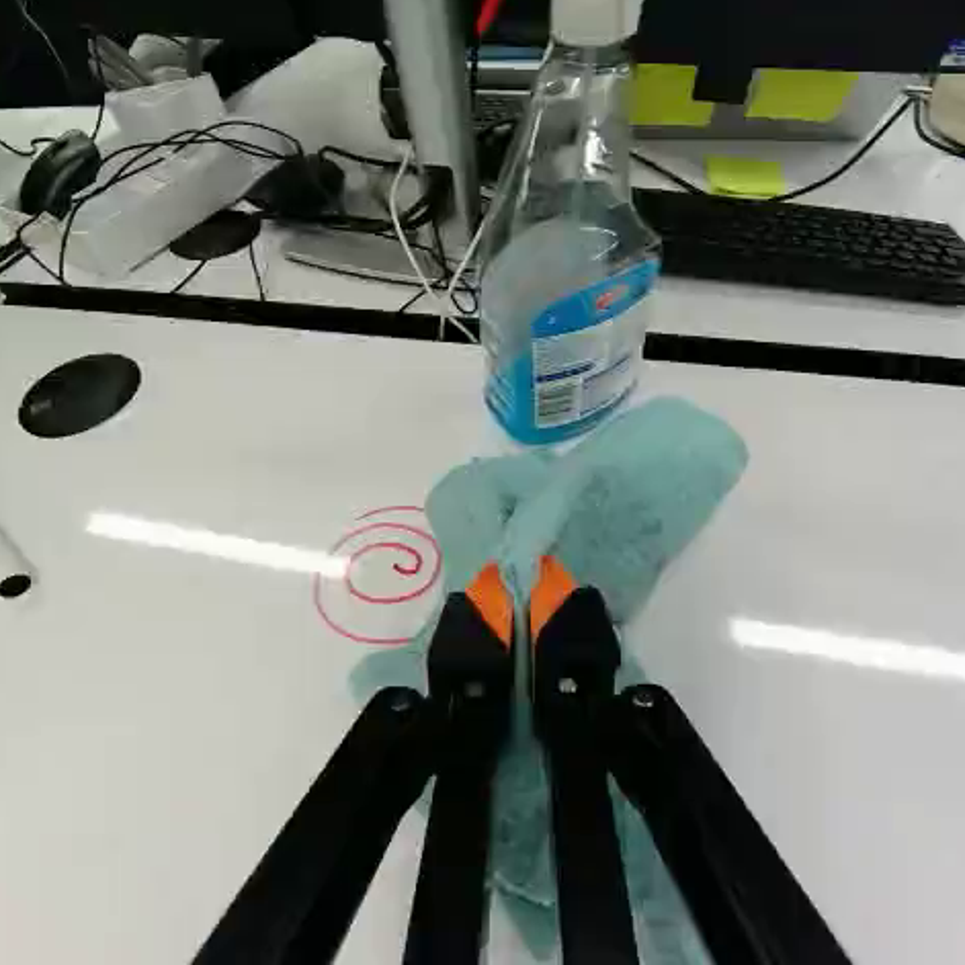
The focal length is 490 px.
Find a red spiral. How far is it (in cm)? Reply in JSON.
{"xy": [386, 576], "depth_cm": 28.4}
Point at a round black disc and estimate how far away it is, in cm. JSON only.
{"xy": [78, 396], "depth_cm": 36.6}
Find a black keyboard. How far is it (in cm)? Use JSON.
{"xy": [816, 244], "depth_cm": 40.7}
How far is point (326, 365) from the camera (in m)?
0.38
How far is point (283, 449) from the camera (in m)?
0.34
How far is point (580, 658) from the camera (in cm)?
13.0
